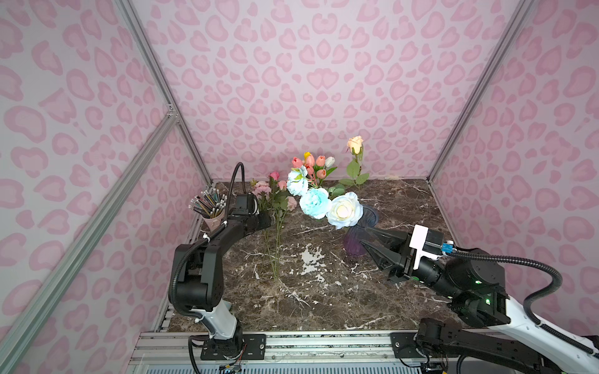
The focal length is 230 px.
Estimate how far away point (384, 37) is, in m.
0.793
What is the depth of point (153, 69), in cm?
81.4
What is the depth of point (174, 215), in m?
0.990
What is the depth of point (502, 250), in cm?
84.4
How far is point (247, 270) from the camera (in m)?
0.923
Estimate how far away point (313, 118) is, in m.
1.013
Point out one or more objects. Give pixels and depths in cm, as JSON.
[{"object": "pink tulip bunch", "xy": [318, 169], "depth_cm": 83.4}, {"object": "white cream rose", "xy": [344, 211], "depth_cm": 55.3}, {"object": "small teal white flower", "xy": [297, 181], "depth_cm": 52.3}, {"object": "aluminium base rail", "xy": [260, 352], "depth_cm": 74.3}, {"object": "teal carnation flower", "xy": [315, 201], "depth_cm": 55.4}, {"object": "peach rose stem", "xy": [355, 144], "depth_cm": 73.9}]
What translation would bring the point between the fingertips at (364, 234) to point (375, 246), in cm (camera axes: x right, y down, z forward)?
1.6, 1.8, -2.4
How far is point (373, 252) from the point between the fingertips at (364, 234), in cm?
4.0
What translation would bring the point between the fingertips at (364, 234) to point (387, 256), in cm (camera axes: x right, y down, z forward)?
3.5, 3.6, -3.6
